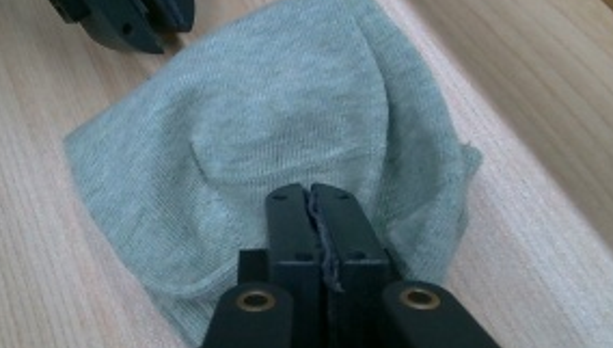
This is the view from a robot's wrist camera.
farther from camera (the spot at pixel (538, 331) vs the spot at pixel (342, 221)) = spot at pixel (538, 331)
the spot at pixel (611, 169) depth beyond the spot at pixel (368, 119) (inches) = 1.1
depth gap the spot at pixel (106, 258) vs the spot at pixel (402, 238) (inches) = 1.1
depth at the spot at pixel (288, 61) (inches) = 3.9
